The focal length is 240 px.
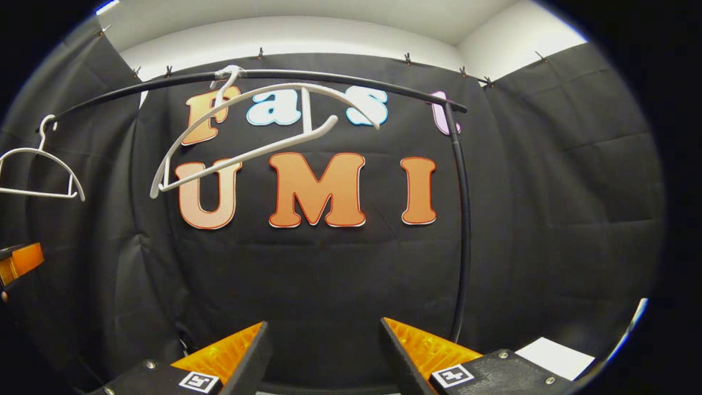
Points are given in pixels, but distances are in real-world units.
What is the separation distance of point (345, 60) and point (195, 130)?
89.9 centimetres

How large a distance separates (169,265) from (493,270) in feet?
5.248

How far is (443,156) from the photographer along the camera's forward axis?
3.199 feet

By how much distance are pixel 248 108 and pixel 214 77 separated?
0.762m

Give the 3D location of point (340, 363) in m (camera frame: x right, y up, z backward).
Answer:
(-0.015, -0.868, -0.804)

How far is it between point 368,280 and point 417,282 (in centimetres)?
21.5

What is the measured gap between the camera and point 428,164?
3.112 ft

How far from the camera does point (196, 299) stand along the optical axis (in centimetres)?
79.7

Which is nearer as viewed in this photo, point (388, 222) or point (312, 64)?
point (388, 222)

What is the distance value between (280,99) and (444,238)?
1017 millimetres

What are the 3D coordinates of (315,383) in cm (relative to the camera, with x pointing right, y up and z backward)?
(-14.0, -106.9, -78.2)

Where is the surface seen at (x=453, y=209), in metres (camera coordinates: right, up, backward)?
(0.448, -0.050, -0.933)

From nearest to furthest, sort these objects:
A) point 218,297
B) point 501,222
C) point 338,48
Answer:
point 218,297 < point 501,222 < point 338,48

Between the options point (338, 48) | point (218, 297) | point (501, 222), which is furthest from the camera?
point (338, 48)

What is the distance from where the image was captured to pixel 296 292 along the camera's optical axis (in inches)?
32.55

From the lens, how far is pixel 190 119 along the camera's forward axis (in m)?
0.855

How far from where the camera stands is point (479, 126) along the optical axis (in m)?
1.087

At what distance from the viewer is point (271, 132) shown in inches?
35.95

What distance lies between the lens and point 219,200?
840 millimetres

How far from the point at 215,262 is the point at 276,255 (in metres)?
0.292

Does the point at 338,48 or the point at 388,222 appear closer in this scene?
the point at 388,222

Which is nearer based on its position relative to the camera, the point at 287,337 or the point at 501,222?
the point at 287,337

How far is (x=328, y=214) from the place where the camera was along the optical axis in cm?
86.9
